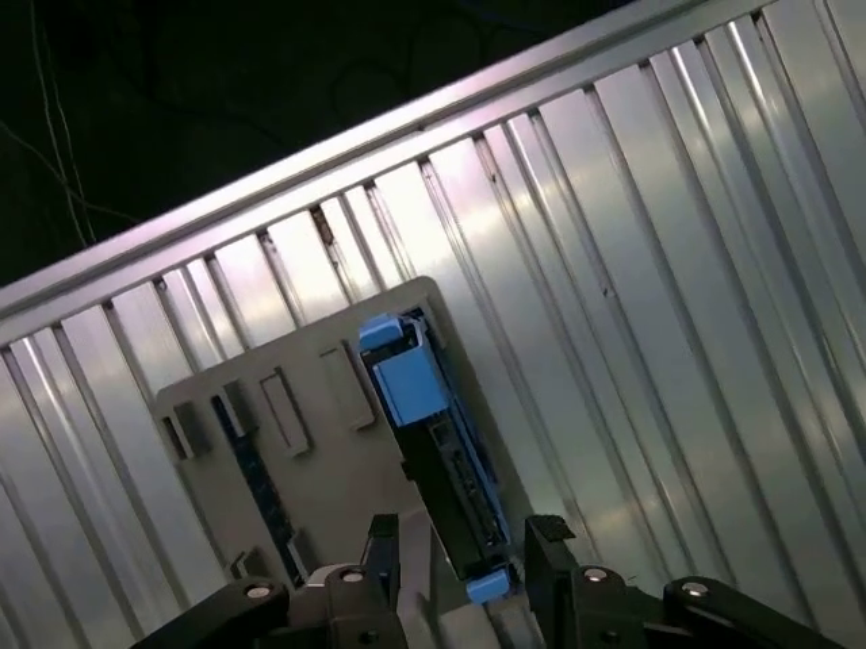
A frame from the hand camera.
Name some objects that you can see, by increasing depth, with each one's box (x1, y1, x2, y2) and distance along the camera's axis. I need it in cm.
1. blue and black connector: [360, 308, 510, 603], 20.9 cm
2. dark blue strip: [211, 396, 303, 587], 34.6 cm
3. gray plastic board: [154, 277, 528, 581], 35.7 cm

